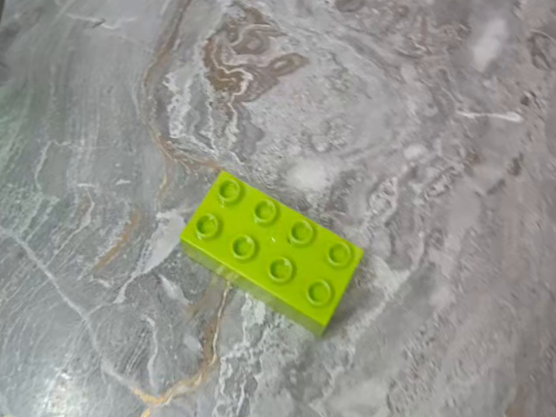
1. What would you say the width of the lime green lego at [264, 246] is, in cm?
3.3 cm
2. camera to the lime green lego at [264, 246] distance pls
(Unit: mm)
195 mm
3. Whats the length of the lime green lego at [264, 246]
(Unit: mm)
62 mm
